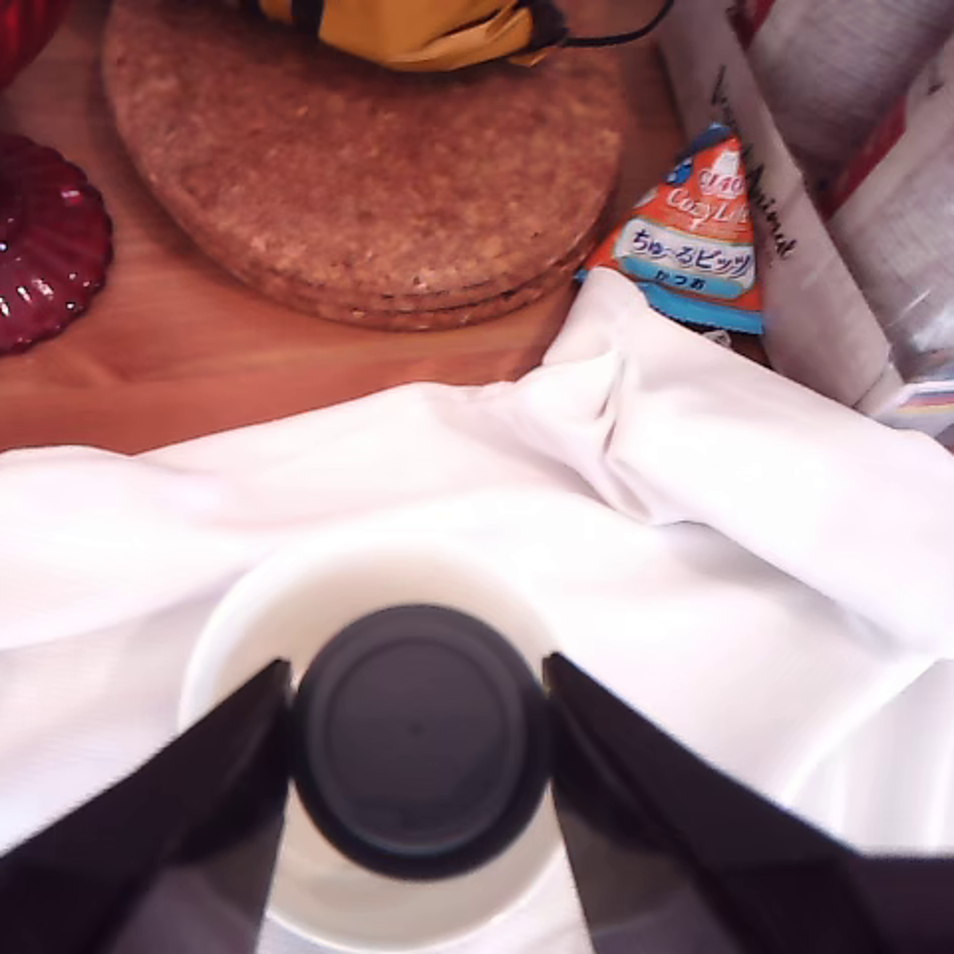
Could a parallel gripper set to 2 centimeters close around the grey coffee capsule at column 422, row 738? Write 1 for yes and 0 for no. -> 0
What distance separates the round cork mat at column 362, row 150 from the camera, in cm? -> The round cork mat at column 362, row 150 sits about 31.2 centimeters away.
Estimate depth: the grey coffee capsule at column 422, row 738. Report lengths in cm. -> That's 10.9 centimeters.
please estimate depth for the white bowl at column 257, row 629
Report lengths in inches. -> Roughly 7.5 inches from the viewpoint.
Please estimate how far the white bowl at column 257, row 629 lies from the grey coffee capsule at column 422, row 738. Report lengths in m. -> Close to 0.088 meters.
